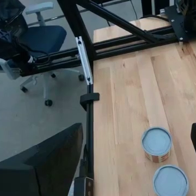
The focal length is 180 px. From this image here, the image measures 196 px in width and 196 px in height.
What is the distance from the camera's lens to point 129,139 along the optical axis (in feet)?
1.418

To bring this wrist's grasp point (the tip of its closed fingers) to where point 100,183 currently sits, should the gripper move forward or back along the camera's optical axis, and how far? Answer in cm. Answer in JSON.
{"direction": "forward", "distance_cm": 28.9}

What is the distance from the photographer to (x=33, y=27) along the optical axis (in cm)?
183.3

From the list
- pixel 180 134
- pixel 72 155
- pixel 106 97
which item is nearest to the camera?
pixel 72 155

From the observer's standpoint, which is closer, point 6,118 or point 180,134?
point 180,134

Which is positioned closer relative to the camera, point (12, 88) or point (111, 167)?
point (111, 167)

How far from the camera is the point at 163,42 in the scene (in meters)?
0.577

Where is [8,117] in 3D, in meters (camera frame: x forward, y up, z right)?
(1.853, -0.189, -0.865)

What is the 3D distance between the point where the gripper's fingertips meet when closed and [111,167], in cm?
33.3

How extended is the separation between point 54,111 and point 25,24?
87.2 centimetres

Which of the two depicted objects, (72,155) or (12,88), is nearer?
(72,155)

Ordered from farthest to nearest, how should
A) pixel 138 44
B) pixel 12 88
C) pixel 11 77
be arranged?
pixel 12 88
pixel 11 77
pixel 138 44

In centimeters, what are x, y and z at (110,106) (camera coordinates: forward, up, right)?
(50.7, -2.6, 3.7)

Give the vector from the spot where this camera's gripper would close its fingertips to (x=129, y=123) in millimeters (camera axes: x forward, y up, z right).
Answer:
(351, -49, 57)

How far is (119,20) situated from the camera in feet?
1.753

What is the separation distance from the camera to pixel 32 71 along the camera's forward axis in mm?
698

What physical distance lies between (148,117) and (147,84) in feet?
0.362

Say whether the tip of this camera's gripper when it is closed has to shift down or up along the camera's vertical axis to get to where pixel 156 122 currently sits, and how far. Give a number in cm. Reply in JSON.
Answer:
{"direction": "down", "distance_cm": 4.3}

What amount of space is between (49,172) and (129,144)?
1.242 ft

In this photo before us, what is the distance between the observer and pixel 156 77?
51.6 centimetres

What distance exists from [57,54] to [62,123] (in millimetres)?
1002

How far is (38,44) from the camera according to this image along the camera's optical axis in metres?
1.591

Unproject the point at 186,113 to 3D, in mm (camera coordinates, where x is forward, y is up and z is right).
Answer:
(424, -38, 227)

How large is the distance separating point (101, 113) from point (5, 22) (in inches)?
56.62

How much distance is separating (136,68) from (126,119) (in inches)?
7.20

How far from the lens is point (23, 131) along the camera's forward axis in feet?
5.533

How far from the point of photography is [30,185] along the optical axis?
0.193 feet
